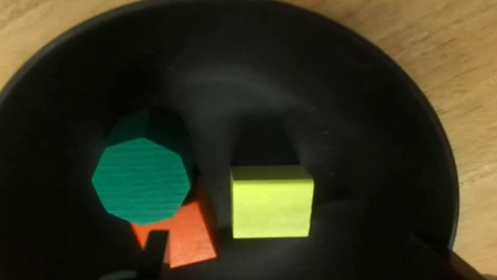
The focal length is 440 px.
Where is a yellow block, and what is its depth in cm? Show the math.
Position in the image: (271, 209)
Opposite edges: (231, 202), (312, 200)
Span in pixels = √((312 - 231)² + (202 - 200)²) = 81 px
Physical span ≈ 3.5 cm
Depth = focal length · physical span / span in pixels = 440 · 3.5 / 81 = 19.0 cm
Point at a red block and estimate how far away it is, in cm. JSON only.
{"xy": [194, 240], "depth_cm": 19.8}
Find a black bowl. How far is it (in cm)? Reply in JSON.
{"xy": [344, 103], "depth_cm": 17.8}
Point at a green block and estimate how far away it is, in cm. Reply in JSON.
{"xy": [141, 181], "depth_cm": 17.3}
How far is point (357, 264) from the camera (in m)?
0.203
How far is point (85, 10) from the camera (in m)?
0.180
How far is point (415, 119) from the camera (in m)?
0.153
